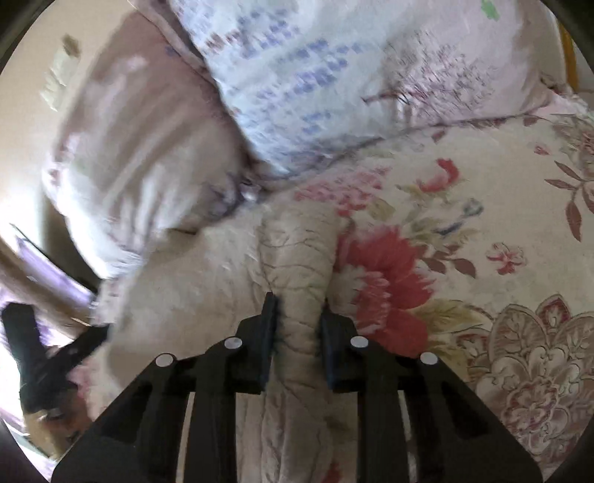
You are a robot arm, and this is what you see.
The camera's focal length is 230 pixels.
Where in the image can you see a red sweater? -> Not found
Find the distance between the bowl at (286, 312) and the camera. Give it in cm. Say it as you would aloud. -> Not in view
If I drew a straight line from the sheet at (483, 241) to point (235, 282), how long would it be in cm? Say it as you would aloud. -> Seventeen centimetres
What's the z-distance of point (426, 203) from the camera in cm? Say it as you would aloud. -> Sixteen centimetres
